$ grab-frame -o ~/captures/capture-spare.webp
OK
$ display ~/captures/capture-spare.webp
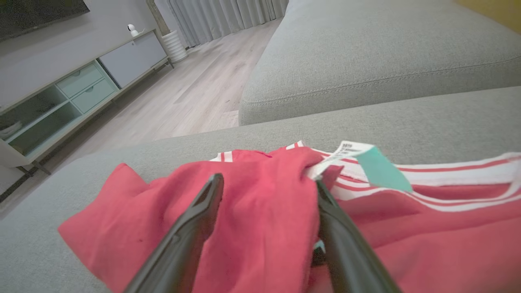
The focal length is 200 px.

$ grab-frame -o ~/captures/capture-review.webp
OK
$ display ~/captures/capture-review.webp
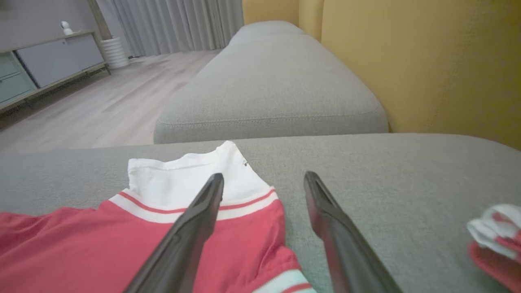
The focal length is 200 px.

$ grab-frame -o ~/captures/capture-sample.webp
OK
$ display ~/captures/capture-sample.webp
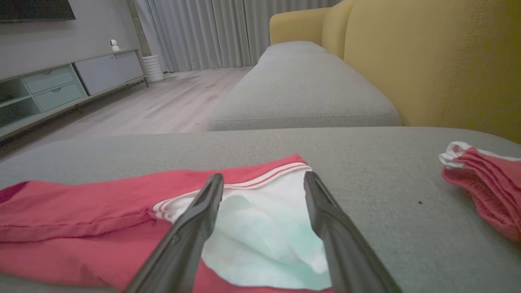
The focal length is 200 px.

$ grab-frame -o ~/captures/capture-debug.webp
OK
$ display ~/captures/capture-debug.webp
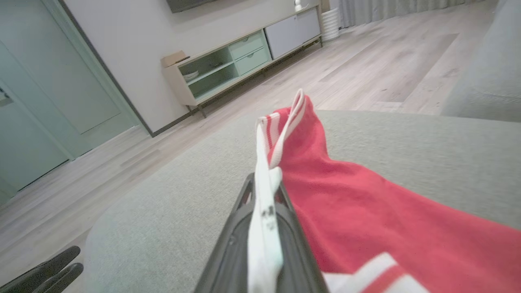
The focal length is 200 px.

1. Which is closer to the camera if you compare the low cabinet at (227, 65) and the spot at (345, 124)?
The spot at (345, 124) is nearer.
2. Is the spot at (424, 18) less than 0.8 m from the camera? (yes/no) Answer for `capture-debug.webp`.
No.
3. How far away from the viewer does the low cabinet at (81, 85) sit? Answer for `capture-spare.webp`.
That's 1.64 m.
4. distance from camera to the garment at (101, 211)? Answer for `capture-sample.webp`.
It's about 0.20 m away.
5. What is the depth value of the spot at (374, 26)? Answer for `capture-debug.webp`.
It's 2.59 m away.
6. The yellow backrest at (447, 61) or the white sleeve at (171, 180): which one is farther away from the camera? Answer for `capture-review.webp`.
Looks like the yellow backrest.
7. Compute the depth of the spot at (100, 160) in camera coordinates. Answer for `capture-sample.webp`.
0.34 m, roughly.
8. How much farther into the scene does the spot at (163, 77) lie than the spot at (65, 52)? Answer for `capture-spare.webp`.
Looks like 0.67 m.
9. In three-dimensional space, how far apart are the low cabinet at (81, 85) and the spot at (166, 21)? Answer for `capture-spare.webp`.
1.95 m or so.
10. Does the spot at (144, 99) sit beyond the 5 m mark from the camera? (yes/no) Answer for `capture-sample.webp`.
No.
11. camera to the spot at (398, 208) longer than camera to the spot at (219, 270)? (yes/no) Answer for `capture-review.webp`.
Yes.
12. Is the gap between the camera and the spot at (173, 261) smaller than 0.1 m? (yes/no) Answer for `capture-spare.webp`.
Yes.
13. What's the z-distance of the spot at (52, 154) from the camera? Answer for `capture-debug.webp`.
Approximately 2.19 m.
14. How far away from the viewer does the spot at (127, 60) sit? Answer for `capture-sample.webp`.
Maybe 2.36 m.
